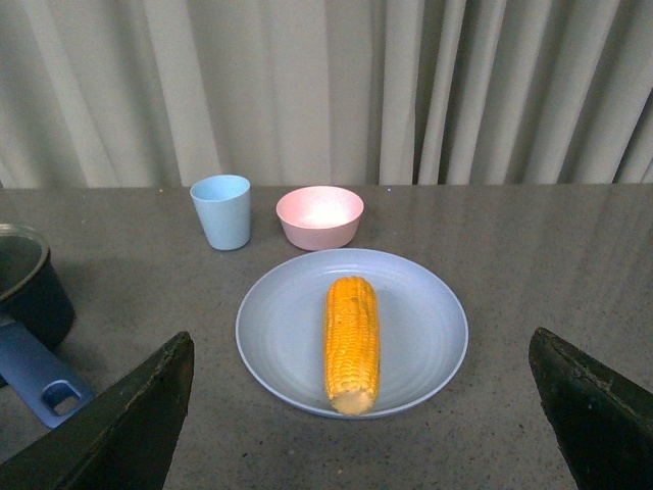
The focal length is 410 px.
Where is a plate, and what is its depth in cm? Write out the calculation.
Location: (424, 334)
Endpoints: (236, 333), (467, 333)
Size in the image = 467 - 236 = 231 px
Actual size ~ 21.8 cm
Distance from the camera = focal length * actual size / size in the image = 410 * 21.8 / 231 = 38.7 cm
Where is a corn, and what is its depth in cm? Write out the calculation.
Location: (352, 329)
Endpoints: (323, 346), (380, 346)
Size in the image = 380 - 323 = 57 px
Actual size ~ 4.7 cm
Distance from the camera = focal length * actual size / size in the image = 410 * 4.7 / 57 = 33.8 cm
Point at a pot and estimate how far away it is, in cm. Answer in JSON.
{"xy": [37, 313], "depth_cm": 37.9}
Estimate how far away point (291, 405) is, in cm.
35.2
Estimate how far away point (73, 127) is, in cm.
66.4
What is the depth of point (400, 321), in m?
0.43
